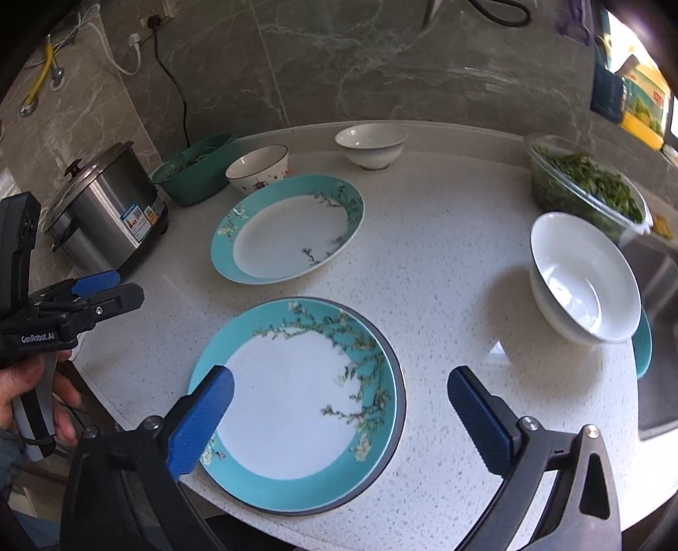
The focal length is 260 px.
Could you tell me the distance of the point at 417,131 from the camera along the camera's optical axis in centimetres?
36.6

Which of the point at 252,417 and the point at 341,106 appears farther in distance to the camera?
the point at 341,106

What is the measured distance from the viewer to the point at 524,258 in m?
0.23

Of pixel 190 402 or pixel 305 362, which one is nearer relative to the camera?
pixel 190 402

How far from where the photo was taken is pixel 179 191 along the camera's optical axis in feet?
1.33

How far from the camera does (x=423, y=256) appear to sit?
0.26 metres

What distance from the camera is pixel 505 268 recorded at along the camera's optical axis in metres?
0.23

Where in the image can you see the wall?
[339,63]

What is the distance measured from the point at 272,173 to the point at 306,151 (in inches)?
6.43

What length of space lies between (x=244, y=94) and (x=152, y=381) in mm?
518

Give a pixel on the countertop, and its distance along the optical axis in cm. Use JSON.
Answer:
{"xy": [445, 262], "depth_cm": 25.2}

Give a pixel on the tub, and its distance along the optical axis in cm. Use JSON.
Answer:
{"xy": [195, 173], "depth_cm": 38.2}

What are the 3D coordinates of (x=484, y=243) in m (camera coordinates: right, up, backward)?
(0.162, 0.055, -0.257)

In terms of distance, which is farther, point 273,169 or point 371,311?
point 273,169

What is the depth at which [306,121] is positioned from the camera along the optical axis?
16.33 inches

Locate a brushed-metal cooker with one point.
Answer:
(110, 212)

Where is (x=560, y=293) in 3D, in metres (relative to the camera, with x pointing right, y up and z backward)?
(0.229, -0.001, -0.198)

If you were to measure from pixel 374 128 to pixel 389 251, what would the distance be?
25.9 cm

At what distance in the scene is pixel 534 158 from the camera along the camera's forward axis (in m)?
0.23

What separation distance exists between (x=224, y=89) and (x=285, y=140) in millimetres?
186

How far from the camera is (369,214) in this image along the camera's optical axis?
1.038ft

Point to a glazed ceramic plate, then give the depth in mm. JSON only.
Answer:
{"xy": [296, 407], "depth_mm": 190}

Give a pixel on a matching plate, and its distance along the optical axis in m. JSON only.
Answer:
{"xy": [288, 231], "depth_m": 0.315}
